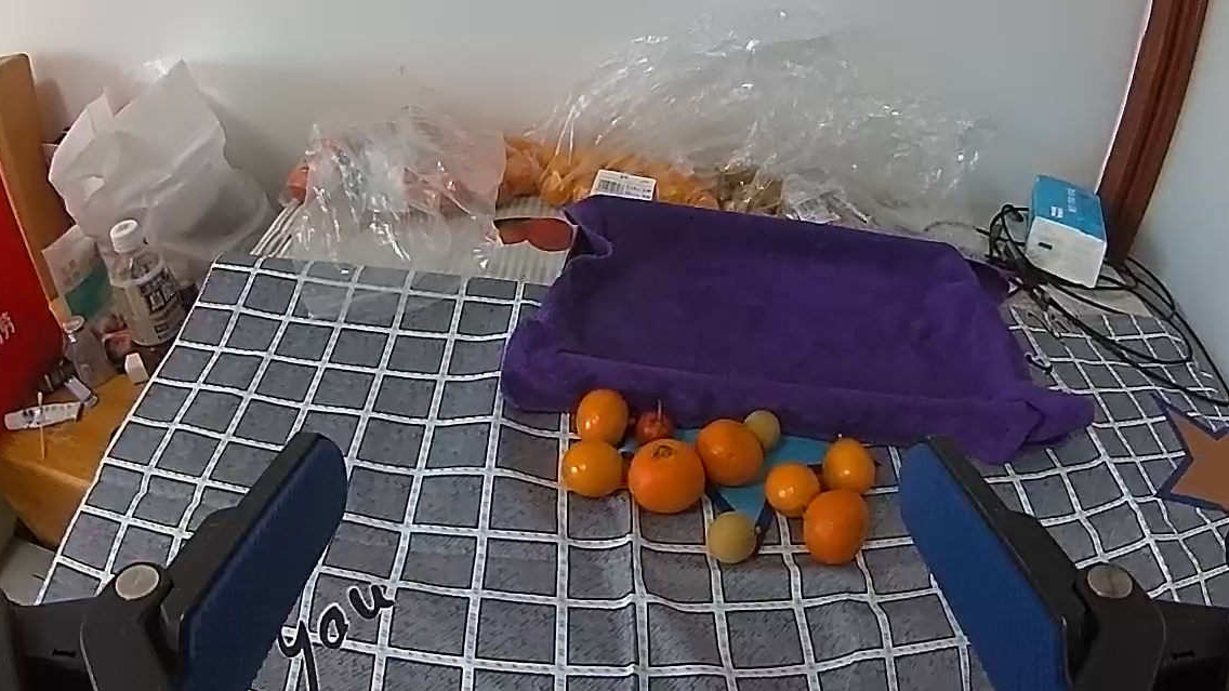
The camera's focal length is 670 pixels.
Want the purple towel at column 883, row 340 closer to the image centre? Push it from which side, left or right?
A) left B) right

B)

With col = int(2 * x / width), which index would the purple towel at column 883, row 340 get, column 1 or column 0?
A) column 1 B) column 0

A)

